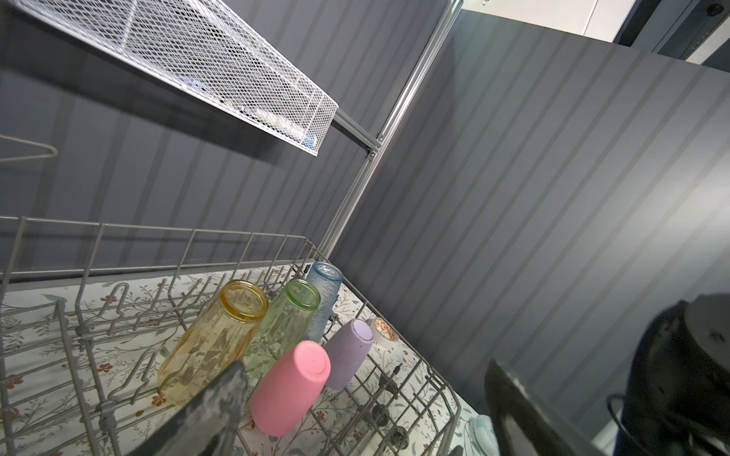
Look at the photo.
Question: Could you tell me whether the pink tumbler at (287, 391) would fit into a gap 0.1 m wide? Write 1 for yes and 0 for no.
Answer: 1

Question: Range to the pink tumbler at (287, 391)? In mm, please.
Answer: 327 mm.

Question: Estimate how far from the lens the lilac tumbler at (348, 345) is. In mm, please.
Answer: 444 mm.

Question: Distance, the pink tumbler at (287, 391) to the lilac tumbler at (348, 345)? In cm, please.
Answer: 13.6 cm.

